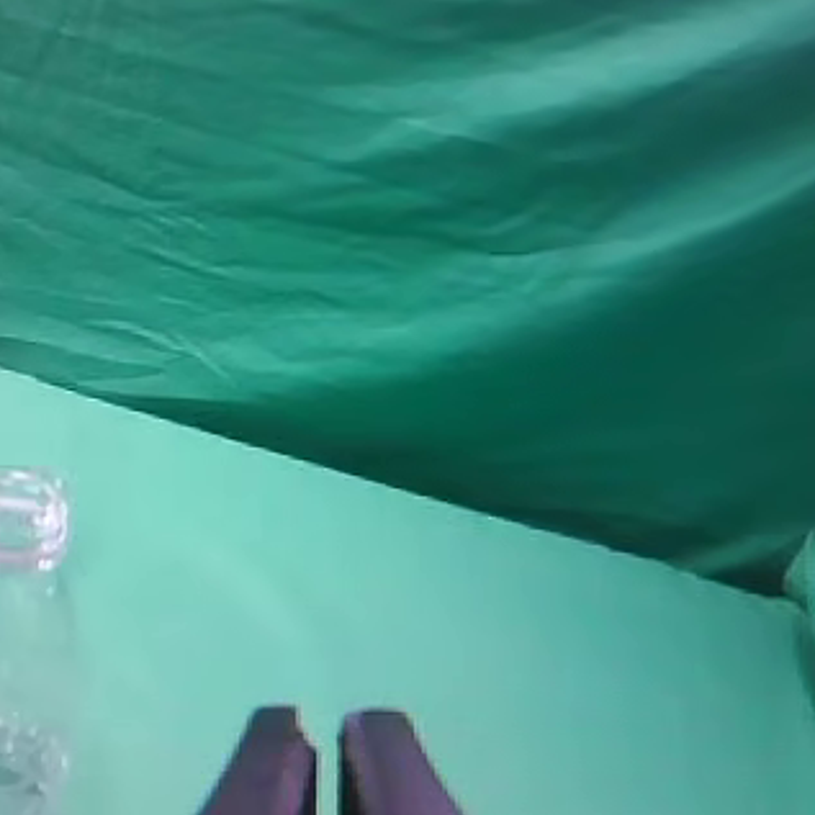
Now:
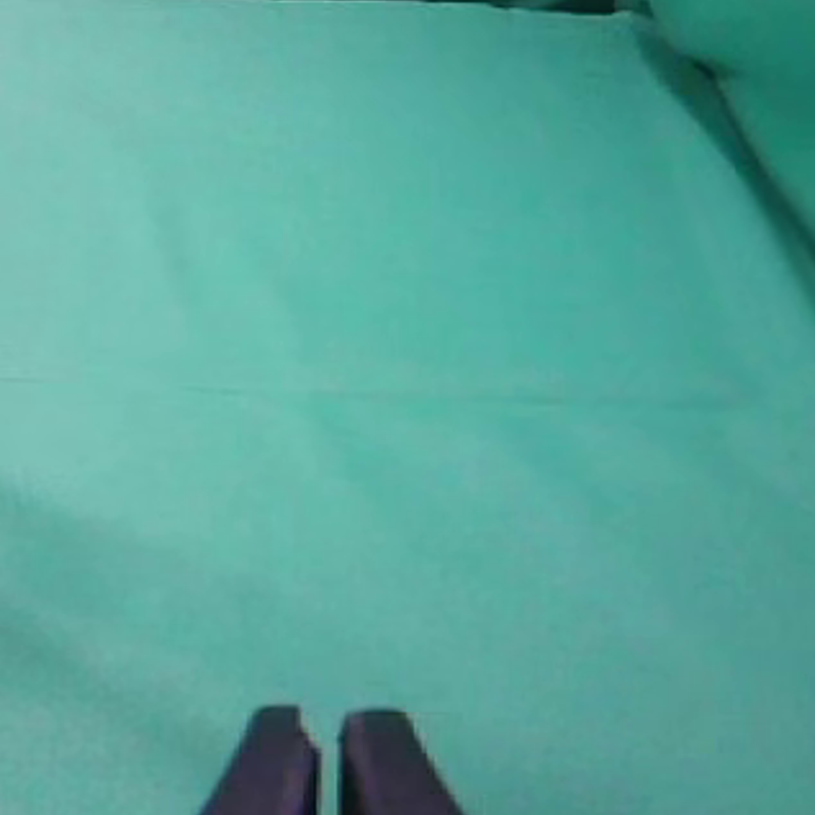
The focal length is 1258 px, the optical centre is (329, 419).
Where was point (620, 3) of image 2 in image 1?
[786, 590]
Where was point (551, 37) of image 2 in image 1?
[716, 618]
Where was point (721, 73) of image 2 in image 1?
out of view
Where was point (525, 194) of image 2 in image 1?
[663, 799]
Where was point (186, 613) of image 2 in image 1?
out of view
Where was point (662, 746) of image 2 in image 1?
out of view
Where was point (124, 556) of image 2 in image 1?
out of view
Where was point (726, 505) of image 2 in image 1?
out of view
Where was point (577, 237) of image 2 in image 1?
out of view
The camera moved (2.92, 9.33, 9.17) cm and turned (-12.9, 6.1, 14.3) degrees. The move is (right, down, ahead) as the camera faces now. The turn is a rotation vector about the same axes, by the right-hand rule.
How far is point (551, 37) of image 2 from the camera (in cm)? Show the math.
Match in image 1: (716, 618)
Lens distortion: small
Corrected for the turn = (716, 618) rotated by (12.9, -6.1, -14.3) degrees = (575, 252)
Shift in y = 252 - 37 = 215 px
Pixels from centre = 252 - 419 = -167 px
Depth = (focal length · move down - pixels from centre · move ahead) / shift = (1258 · 9.33 - (-167) · 9.17) / 215 = (11737.14 - (-1531.39)) / 215 = 13268.53 / 215 = 61.7 cm
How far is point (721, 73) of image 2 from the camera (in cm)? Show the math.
Match in image 1: out of view, so can't triangulate
Estimated depth ≈ 55.2 cm
